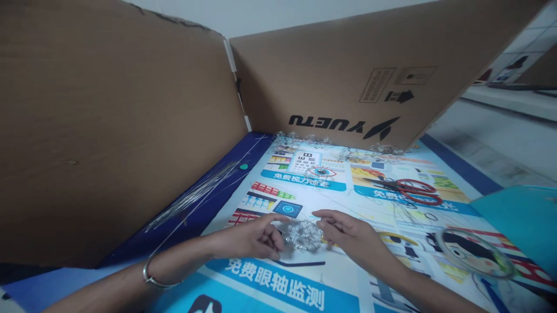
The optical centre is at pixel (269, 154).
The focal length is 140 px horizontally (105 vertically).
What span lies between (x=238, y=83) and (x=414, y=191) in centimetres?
74.8

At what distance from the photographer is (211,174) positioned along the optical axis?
0.459 m

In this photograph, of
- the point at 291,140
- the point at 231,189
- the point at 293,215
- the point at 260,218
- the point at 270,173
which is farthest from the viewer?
the point at 291,140

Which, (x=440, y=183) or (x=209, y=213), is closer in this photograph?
(x=209, y=213)

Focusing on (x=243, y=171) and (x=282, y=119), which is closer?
(x=243, y=171)

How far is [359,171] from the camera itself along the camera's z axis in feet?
1.424

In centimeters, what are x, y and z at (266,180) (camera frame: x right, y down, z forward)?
(-0.9, 10.2, 41.4)

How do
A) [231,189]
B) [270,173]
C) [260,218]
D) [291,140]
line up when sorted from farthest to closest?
[291,140] > [270,173] > [231,189] > [260,218]

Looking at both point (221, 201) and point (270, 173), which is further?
point (270, 173)

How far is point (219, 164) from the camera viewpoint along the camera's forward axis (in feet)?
1.655

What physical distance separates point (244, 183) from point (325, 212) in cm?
24.0

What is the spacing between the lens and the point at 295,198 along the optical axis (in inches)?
14.01

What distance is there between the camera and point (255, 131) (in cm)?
73.0

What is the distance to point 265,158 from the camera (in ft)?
1.687

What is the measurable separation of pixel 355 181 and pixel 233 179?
360 mm

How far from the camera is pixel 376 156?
1.556ft

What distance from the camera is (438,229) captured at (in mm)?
276

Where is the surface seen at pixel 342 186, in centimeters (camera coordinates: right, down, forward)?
(20.3, 11.5, 38.4)

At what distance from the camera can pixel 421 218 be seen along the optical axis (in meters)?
0.298

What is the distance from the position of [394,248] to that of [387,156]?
0.361 meters

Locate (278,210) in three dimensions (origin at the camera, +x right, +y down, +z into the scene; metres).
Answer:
(0.020, 0.176, 0.328)

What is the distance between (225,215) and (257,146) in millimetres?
368

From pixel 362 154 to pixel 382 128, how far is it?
13.0 centimetres
